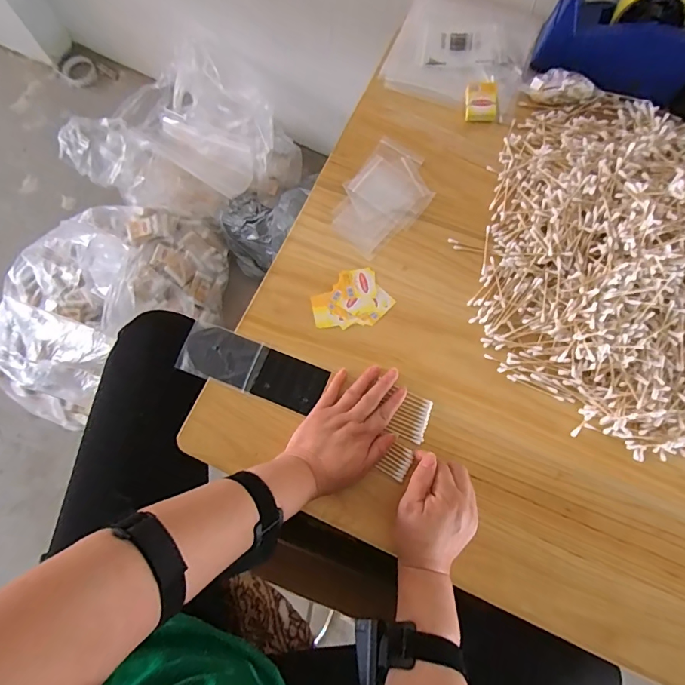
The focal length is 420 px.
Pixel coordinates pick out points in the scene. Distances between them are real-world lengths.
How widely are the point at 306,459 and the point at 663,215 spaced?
1.702 ft

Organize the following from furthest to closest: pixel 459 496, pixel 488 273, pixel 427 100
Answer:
pixel 427 100 > pixel 488 273 > pixel 459 496

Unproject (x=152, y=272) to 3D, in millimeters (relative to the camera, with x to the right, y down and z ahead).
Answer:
(-440, -161, 971)

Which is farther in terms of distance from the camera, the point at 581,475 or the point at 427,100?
the point at 427,100

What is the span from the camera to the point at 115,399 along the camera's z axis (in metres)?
0.558

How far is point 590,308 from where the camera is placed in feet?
1.635

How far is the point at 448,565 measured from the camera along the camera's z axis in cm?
44.1

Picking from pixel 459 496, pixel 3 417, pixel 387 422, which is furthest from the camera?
pixel 3 417

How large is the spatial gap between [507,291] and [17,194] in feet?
4.376

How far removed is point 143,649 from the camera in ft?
1.176

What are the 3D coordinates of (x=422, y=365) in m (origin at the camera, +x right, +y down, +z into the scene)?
(0.101, 0.029, 0.528)

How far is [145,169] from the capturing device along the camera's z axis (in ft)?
3.305

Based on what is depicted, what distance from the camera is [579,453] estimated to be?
503 millimetres

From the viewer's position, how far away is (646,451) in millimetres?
506

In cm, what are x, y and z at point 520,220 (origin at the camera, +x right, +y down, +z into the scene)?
(23.4, -16.1, 55.4)

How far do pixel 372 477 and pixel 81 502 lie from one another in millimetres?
360

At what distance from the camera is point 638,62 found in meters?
0.571

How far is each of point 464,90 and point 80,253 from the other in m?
0.782

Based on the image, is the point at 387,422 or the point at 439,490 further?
the point at 387,422

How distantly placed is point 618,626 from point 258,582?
420 mm

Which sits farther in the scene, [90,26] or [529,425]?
[90,26]

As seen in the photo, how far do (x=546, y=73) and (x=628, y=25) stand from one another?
0.105 m

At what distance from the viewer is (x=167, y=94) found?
1.140 metres
